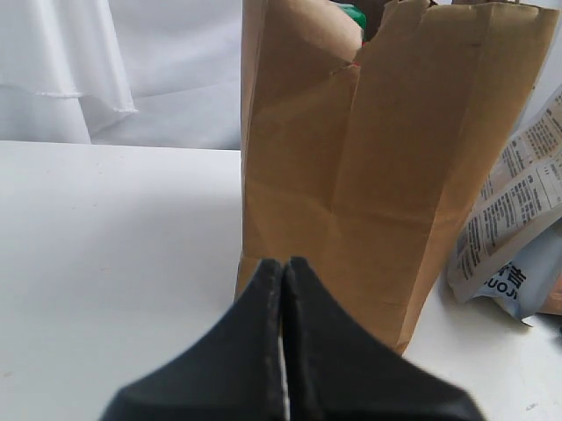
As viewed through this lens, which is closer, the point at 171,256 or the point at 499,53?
the point at 499,53

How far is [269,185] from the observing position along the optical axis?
26.7 cm

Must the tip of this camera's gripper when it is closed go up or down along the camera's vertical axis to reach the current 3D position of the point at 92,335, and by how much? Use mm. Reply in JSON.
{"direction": "down", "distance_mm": 87}

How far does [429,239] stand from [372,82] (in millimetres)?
101

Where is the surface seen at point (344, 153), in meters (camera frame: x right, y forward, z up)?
(0.036, 0.239, 0.021)

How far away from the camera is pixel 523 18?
0.609 ft

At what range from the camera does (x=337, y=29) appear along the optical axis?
21.5 cm

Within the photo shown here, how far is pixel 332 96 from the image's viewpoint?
0.23 meters

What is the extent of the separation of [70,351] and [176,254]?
137mm

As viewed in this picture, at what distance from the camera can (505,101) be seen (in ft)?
0.67

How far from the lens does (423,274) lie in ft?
0.91

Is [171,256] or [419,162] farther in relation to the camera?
[171,256]

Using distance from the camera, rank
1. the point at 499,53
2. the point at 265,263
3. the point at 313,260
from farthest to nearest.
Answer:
the point at 313,260 → the point at 499,53 → the point at 265,263

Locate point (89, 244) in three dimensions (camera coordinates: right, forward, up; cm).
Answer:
(-20.3, 46.4, -5.7)

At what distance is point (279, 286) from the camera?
97 mm

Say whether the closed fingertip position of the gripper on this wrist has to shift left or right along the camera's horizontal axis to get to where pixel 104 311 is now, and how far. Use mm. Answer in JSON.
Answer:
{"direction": "left", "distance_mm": 154}

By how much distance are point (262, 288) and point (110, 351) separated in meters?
0.30

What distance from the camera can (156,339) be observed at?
1.165 ft

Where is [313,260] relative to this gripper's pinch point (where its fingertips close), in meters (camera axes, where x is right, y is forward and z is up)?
(0.021, 0.170, -0.015)

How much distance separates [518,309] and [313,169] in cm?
25.1

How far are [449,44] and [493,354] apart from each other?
0.27 meters

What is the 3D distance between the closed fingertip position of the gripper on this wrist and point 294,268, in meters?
0.02

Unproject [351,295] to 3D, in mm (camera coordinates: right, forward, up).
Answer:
(50, 300, -72)

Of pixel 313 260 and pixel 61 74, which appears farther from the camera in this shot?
pixel 61 74

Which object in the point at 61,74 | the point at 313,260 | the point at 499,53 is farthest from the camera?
the point at 61,74

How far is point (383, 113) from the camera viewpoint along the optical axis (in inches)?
8.66

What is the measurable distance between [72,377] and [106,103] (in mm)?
641
